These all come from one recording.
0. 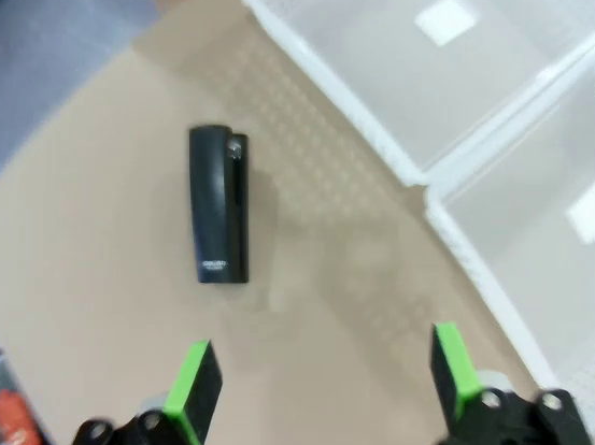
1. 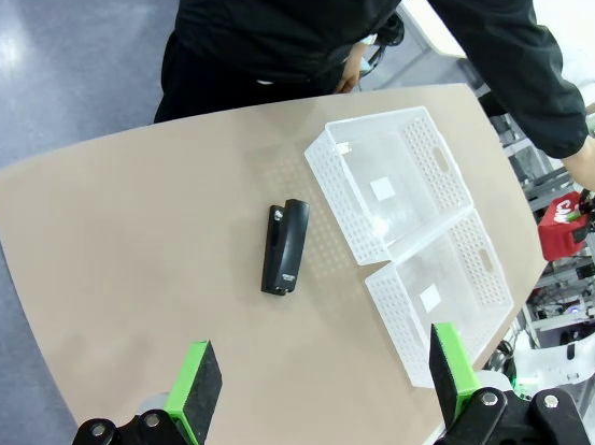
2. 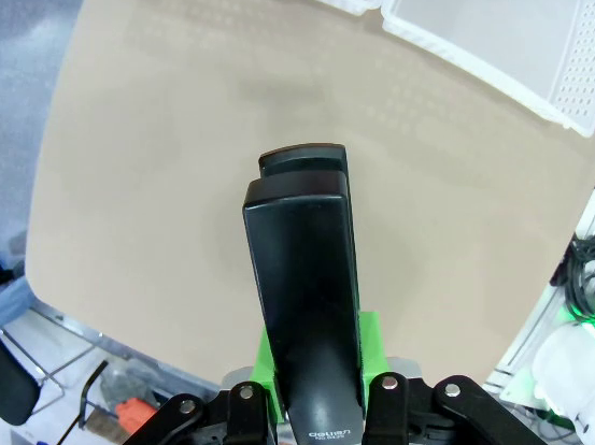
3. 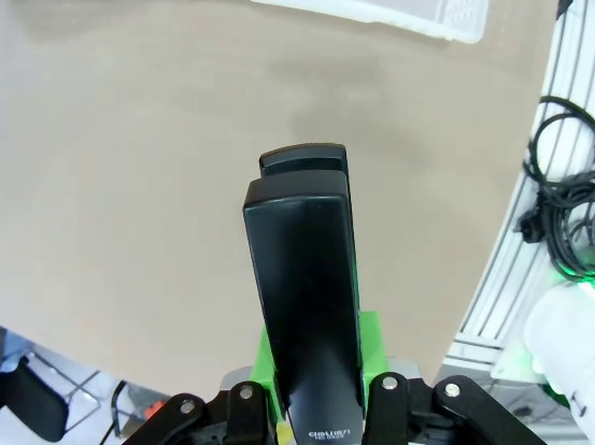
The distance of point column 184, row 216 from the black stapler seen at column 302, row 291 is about 10 inches.
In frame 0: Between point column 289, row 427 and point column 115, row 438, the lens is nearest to point column 115, row 438.
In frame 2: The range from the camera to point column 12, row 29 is 46 inches.
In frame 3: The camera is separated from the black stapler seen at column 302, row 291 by 4 inches.
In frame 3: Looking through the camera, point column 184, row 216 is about 13 inches away.
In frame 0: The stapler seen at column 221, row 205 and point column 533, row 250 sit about 9 inches from each other.
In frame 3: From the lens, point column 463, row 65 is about 11 inches away.
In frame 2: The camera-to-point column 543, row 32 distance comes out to 12 inches.
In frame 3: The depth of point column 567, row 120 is 16 inches.
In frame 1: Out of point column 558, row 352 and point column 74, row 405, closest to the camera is point column 74, row 405.
